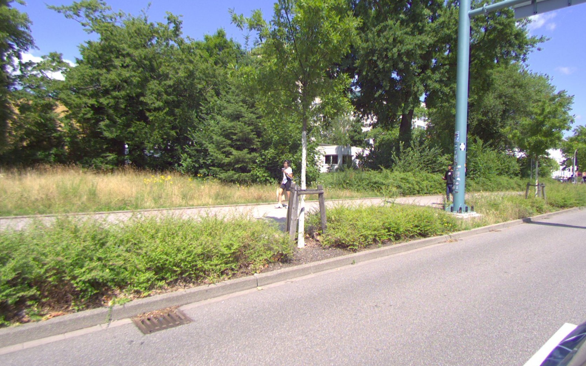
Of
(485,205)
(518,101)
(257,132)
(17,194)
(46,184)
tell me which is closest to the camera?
(17,194)

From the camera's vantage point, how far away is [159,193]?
37.3ft

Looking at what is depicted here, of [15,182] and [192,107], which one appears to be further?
[192,107]

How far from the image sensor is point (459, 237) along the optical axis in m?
8.48

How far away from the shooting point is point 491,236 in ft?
28.6

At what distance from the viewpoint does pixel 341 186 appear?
1904cm

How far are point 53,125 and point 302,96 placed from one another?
57.5 ft

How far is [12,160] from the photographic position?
18067 mm

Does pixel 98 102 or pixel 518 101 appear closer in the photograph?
pixel 98 102

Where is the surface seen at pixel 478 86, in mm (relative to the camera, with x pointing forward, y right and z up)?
(26462, 14039, 7034)

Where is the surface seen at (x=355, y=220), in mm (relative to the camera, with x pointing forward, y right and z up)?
(7582, 1351, -766)

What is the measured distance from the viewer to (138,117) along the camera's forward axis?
22447 millimetres

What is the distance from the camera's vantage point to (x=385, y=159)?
23.8 m

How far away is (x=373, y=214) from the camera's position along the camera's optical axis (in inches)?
304

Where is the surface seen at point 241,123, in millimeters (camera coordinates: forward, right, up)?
(16750, -2502, 2776)

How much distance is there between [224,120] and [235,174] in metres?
4.89

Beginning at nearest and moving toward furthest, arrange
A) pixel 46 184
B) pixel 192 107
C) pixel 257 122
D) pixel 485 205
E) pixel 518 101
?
pixel 46 184, pixel 485 205, pixel 257 122, pixel 192 107, pixel 518 101

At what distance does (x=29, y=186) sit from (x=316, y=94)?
10.0 metres

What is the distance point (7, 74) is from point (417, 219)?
19654 millimetres

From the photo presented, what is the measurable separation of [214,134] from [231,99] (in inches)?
84.5

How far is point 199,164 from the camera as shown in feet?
67.2

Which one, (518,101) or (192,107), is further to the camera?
(518,101)

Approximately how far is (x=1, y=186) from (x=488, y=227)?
1379cm
